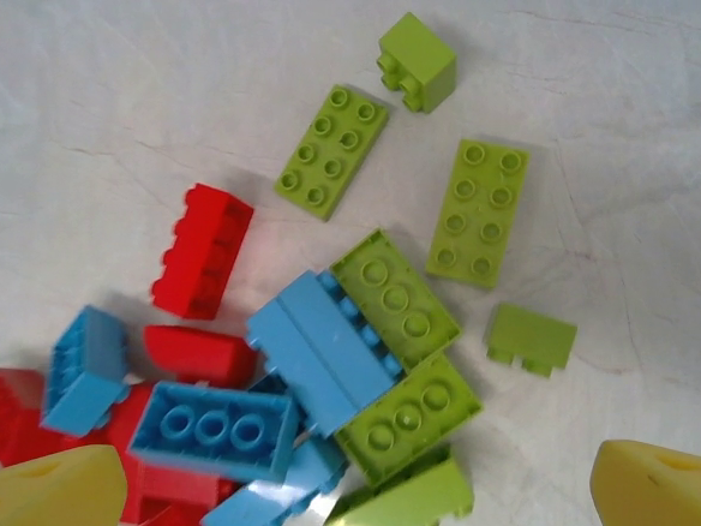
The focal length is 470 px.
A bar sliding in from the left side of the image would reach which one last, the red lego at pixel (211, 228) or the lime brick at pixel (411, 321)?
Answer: The lime brick
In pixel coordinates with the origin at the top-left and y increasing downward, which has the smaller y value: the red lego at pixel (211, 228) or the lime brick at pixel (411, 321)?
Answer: The red lego
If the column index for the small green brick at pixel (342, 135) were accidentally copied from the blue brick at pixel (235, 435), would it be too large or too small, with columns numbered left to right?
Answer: Too small
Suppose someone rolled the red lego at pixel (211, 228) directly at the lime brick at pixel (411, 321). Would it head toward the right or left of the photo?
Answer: Right
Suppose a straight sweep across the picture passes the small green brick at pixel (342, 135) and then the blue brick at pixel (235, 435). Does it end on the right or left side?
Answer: Left
